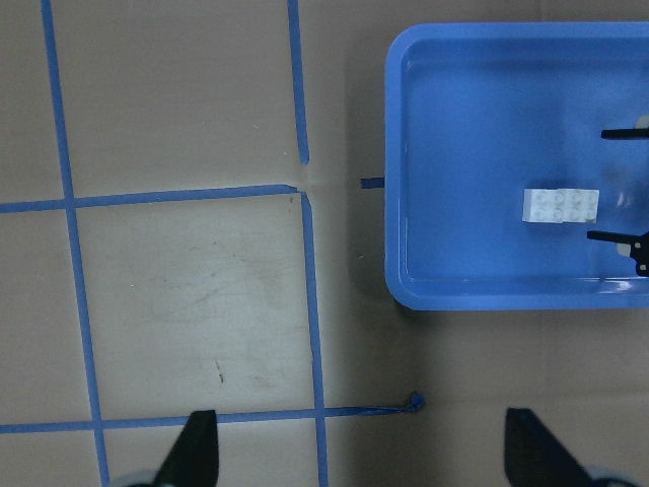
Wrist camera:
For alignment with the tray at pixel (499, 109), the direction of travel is right.
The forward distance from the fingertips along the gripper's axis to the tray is 32 centimetres.
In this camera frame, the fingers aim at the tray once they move up.
